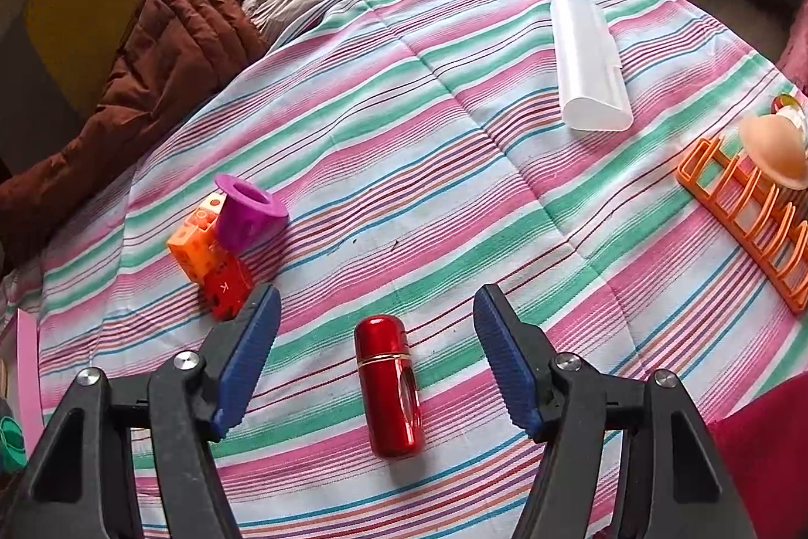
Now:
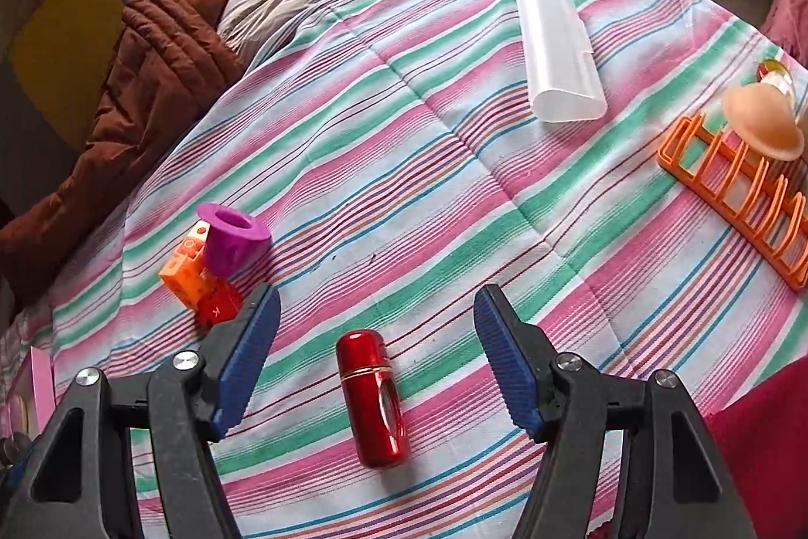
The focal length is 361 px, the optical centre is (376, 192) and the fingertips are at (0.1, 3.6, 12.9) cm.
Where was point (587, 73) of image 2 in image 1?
[616, 86]
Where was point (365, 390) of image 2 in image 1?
[382, 377]
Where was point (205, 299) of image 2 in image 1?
[213, 273]
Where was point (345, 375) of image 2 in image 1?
[363, 360]
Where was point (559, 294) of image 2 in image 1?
[582, 294]
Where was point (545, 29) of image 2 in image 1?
[578, 39]
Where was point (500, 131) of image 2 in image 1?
[529, 133]
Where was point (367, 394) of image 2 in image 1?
[384, 381]
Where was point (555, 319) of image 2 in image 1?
[577, 317]
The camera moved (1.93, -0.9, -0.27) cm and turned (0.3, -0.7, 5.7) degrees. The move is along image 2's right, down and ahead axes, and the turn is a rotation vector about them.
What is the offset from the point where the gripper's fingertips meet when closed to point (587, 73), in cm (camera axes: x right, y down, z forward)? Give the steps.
Same point in image 1: (616, 86)
Lens distortion: too large to triangulate
Estimated depth ≈ 20.4 cm
Right of the camera ≈ 14.3 cm
Down from the camera ≈ -8.0 cm
From the fingertips = (right, down, depth) - fingertips = (14.3, -8.0, 20.4) - (0.1, 3.6, 12.9) = (14.2, -11.6, 7.5) cm
Between the fingers? no
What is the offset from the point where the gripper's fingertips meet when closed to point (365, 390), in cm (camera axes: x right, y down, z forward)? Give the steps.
Same point in image 1: (382, 377)
Lens distortion: too large to triangulate
Estimated depth ≈ 15.1 cm
Right of the camera ≈ -0.5 cm
Down from the camera ≈ 9.3 cm
From the fingertips = (right, down, depth) - fingertips = (-0.5, 9.3, 15.1) - (0.1, 3.6, 12.9) = (-0.6, 5.7, 2.2) cm
Between the fingers? no
